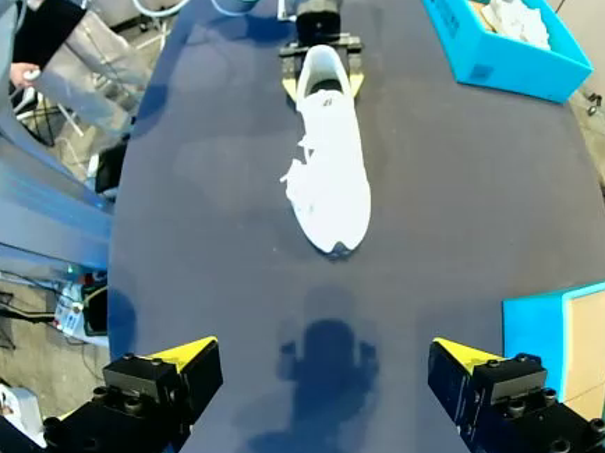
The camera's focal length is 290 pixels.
Report the depth value at the point at (332, 248). I need it in inches.
Answer:
14.8
Depth to the point at (505, 102), please. I need it in inches.
Answer:
17.5
Roughly how far is the point at (105, 225) from the point at (332, 248) in the actual scene (inches)?
Answer:
29.3
I'd like the distance from the camera to the point at (105, 225). I need it in inches.
Answer:
29.5
The point at (98, 81) vs the point at (301, 56): is the first one nearer the camera?
Answer:
no
At what distance from the camera does the point at (117, 223) appear (inches)?
Answer:
17.8
